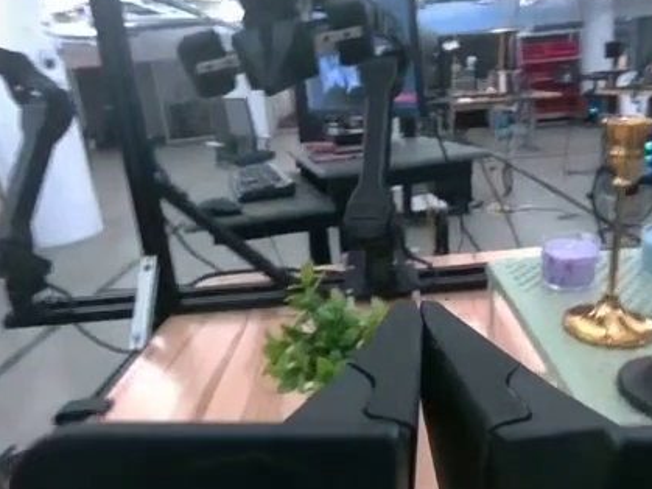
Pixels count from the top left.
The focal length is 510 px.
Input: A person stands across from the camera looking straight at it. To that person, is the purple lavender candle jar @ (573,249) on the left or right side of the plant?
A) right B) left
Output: B
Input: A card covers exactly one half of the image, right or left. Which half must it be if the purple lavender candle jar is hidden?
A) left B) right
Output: B
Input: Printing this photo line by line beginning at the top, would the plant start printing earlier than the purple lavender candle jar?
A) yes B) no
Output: B
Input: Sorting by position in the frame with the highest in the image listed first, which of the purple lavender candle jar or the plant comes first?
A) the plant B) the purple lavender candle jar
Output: B
